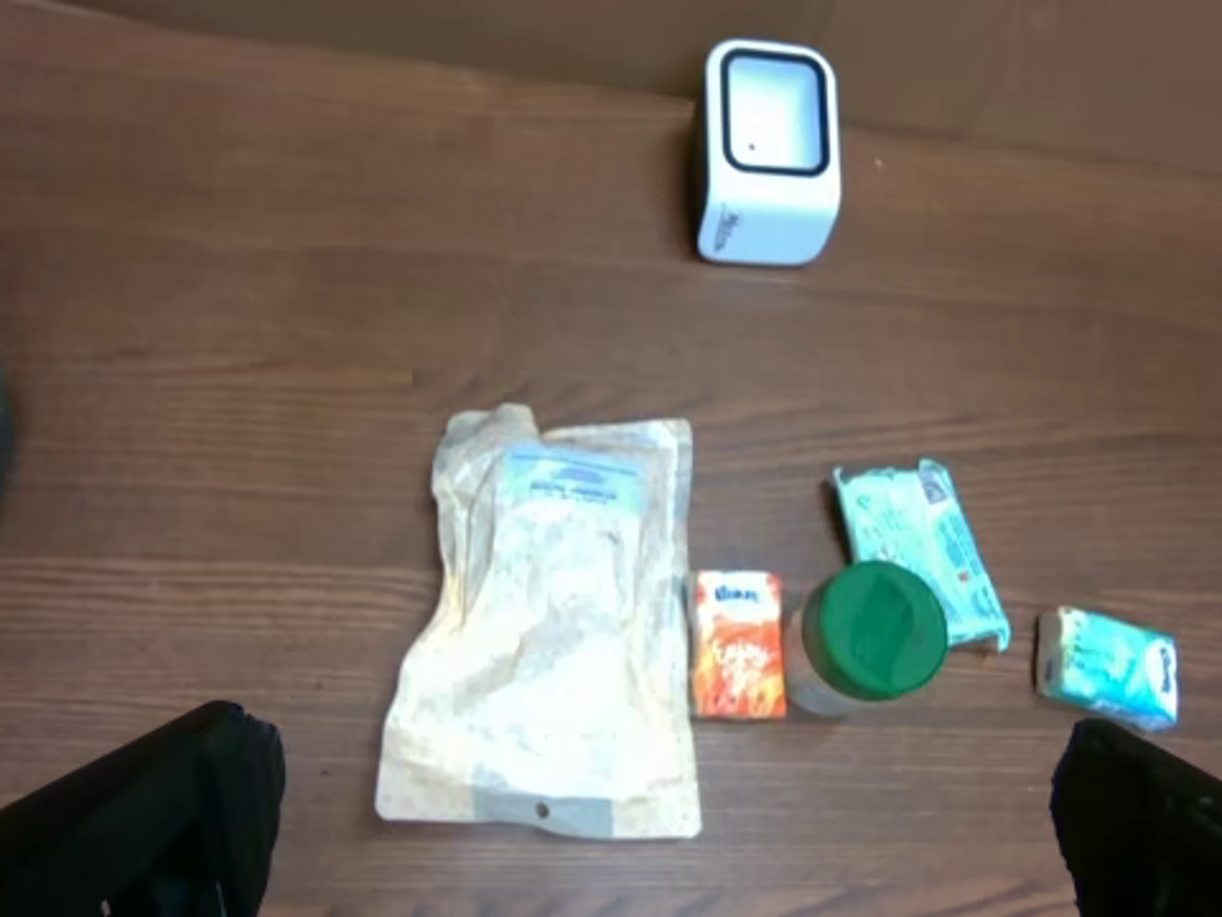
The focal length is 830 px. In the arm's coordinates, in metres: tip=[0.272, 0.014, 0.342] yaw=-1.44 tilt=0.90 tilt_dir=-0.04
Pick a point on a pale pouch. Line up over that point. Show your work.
Pale pouch: at (540, 717)
Spot straight below the gripper: (514, 817)
Offset right in the picture: about 0.009 m
Offset up in the picture: about 0.046 m
Picture right, in the arm's axes = (cos(yaw), sin(yaw)) = (cos(-1.44), sin(-1.44)) = (0.130, -0.991)
Picture up, in the arm's axes = (-sin(yaw), cos(yaw)) = (0.991, 0.130)
Move = offset right * picture right + offset up * picture up = 0.009 * (0.130, -0.991) + 0.046 * (0.991, 0.130) = (0.047, -0.003) m
Goal = tip + move = (0.272, 0.014) + (0.047, -0.003) = (0.319, 0.011) m
Distance to move = sqrt(0.047^2 + (-0.003)^2) = 0.047 m
Already lined up (within 0.02 m)? 0.047 >= 0.02, so no
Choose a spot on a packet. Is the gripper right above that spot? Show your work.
Packet: at (739, 689)
Spot straight below the gripper: (514, 817)
Offset right in the picture: about 0.110 m
Offset up in the picture: about 0.063 m
Picture right, in the arm's axes = (cos(yaw), sin(yaw)) = (cos(-1.44), sin(-1.44)) = (0.130, -0.991)
Picture up, in the arm's axes = (-sin(yaw), cos(yaw)) = (0.991, 0.130)
Move = offset right * picture right + offset up * picture up = 0.110 * (0.130, -0.991) + 0.063 * (0.991, 0.130) = (0.077, -0.101) m
Goal = tip + move = (0.272, 0.014) + (0.077, -0.101) = (0.349, -0.087) m
Distance to move = sqrt(0.077^2 + (-0.101)^2) = 0.127 m
Lined up (within 0.02 m)? 0.127 >= 0.02, so no
